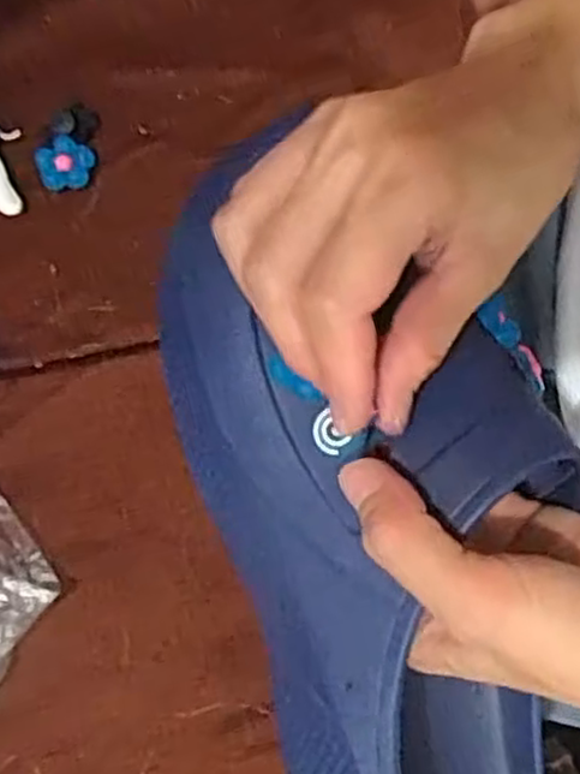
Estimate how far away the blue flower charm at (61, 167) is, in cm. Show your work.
Edge pixels: (34, 161), (97, 161)
Actual size ≈ 2.9 cm
Apparent size = 97 - 34 = 63 px
Focal length ≈ 850 px
Distance from the camera = focal length × actual size / apparent size = 850 × 2.9 / 63 = 39.1 cm
